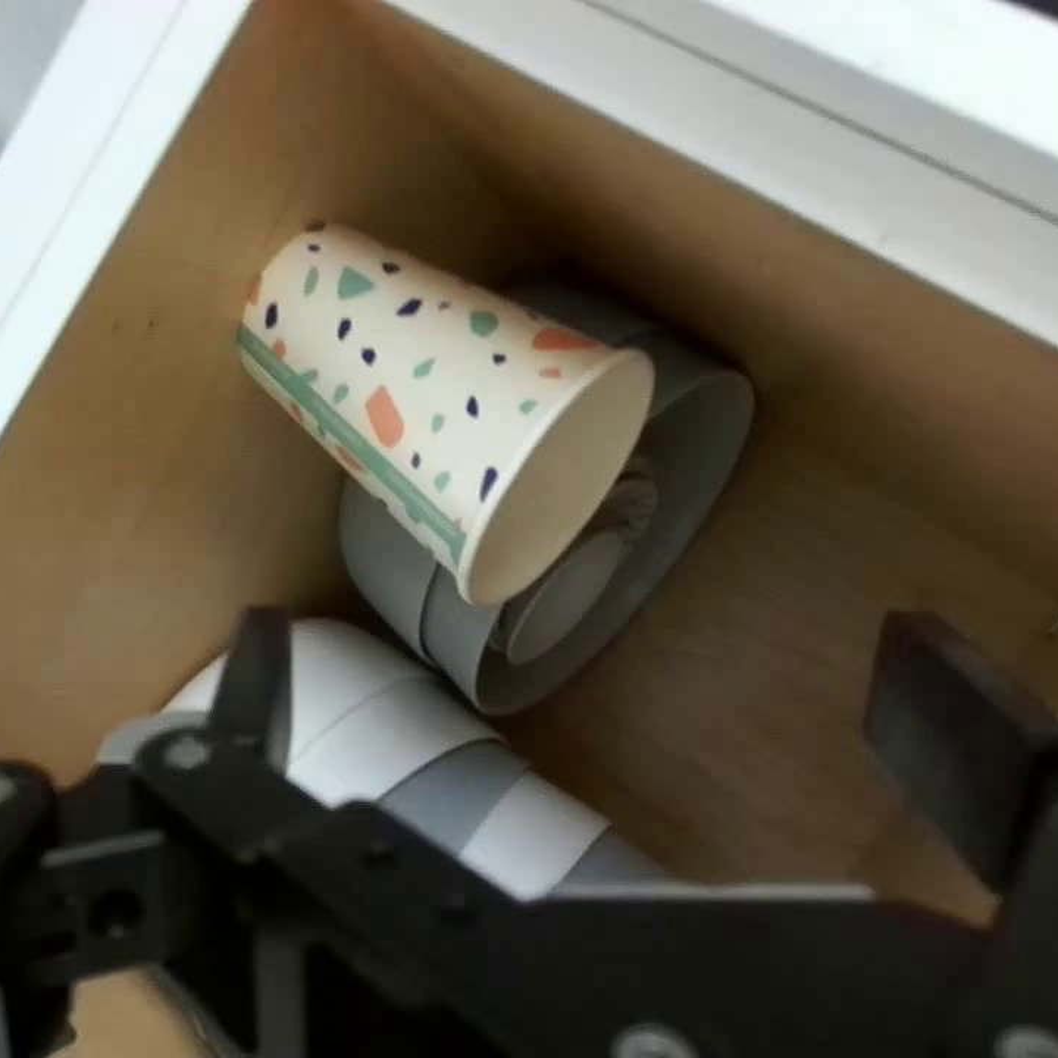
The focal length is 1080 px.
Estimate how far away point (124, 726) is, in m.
0.444
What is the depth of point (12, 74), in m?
0.774
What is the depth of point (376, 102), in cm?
33.3
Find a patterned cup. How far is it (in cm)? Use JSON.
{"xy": [465, 401], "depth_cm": 29.6}
